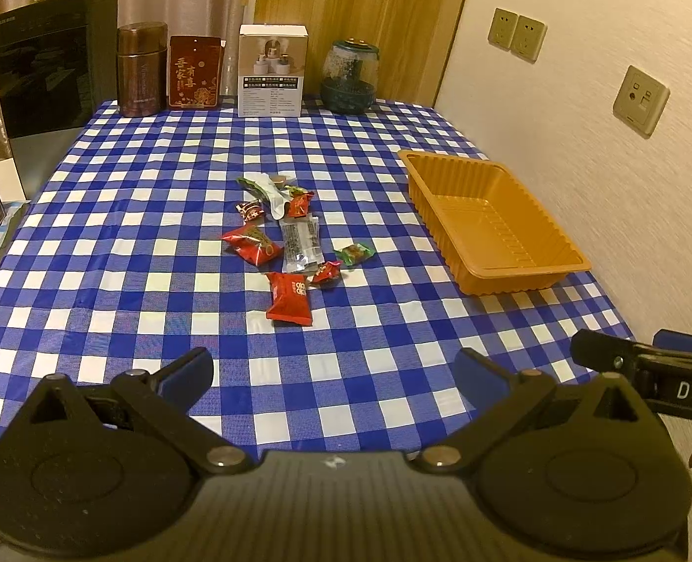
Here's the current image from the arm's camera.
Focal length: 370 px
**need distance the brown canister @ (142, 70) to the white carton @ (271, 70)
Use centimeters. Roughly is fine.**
26 centimeters.

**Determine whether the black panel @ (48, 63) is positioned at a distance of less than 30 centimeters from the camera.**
No.

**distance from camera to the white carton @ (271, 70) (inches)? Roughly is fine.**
24 inches.

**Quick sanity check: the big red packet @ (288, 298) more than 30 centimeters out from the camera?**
Yes.

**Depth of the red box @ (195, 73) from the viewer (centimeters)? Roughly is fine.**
61 centimeters.

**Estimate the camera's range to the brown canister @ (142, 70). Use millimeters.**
553 millimeters.

